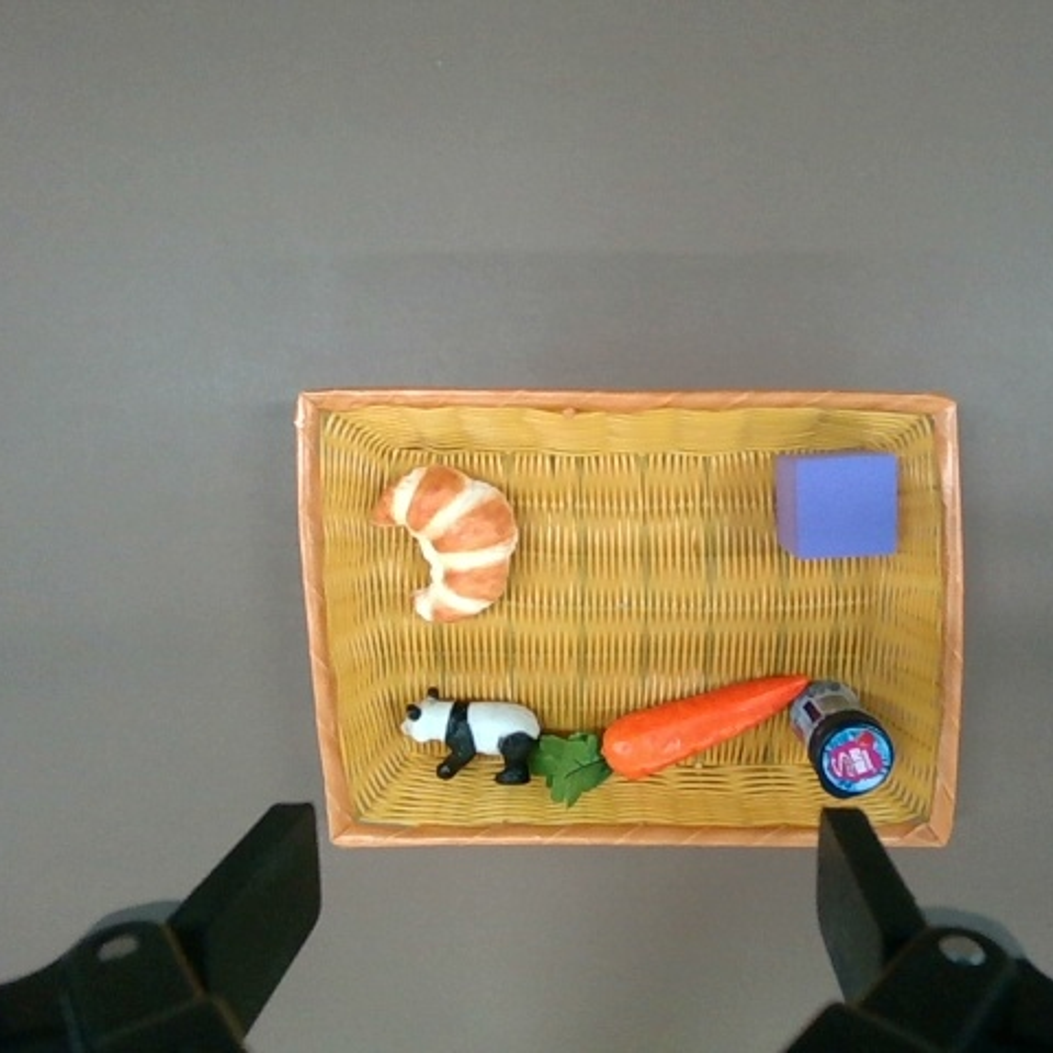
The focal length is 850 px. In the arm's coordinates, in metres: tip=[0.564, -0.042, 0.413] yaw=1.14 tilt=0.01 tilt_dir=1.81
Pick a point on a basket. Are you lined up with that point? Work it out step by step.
Basket: pixel (654, 591)
Where the gripper would land: (600, 580)
Error right in the image ~ 0.037 m
Error up in the image ~ -0.008 m
Image right, in the arm's axes = (cos(yaw), sin(yaw)) = (cos(1.14), sin(1.14)) = (0.418, 0.909)
Image up, in the arm's axes = (-sin(yaw), cos(yaw)) = (-0.909, 0.418)
Move = error right * image right + error up * image up = 0.037 * (0.418, 0.909) + (-0.008) * (-0.909, 0.418) = (0.023, 0.030) m
Goal = tip + move = (0.564, -0.042) + (0.023, 0.030) = (0.587, -0.012) m
Distance to move = sqrt(0.023**2 + 0.030**2) = 0.038 m
Lined up (within 0.02 m)? 0.038 >= 0.02, so no
